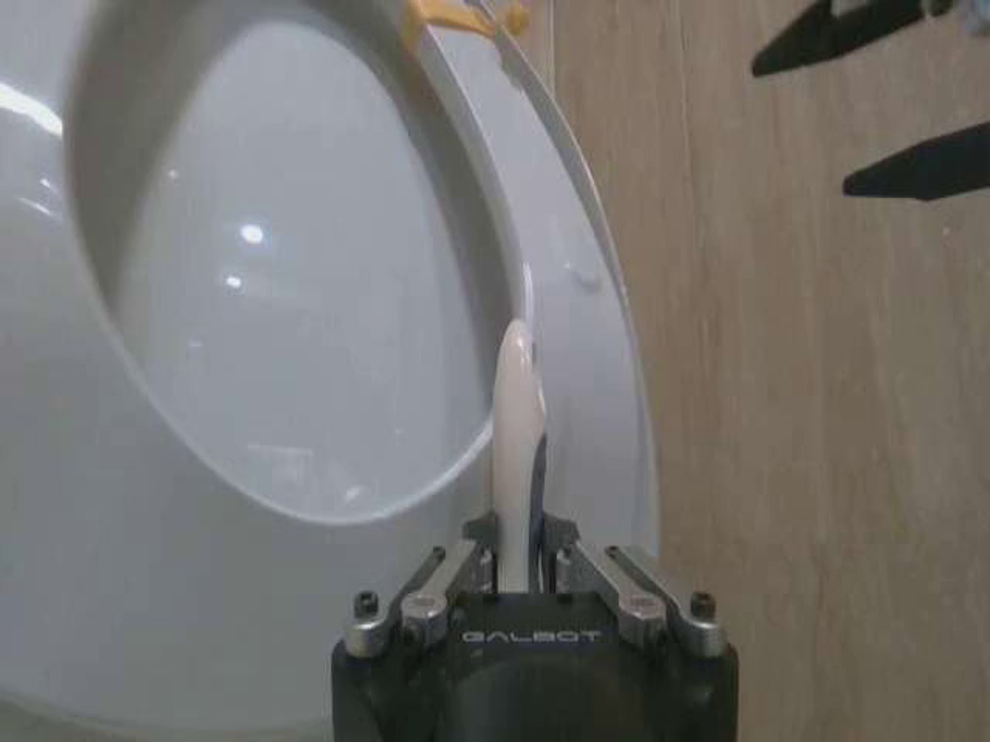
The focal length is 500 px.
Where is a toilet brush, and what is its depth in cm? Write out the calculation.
Pixel: (515, 416)
Opposite edges: (492, 455), (543, 456)
Size in pixels = sqrt((543 - 492)^2 + (456 - 455)^2) = 51 px
Real size ≈ 1.9 cm
Depth = focal length * real size / size in pixels = 500 * 1.9 / 51 = 18.6 cm
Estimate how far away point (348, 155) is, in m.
0.339
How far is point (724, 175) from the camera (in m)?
0.666
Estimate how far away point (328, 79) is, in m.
0.348
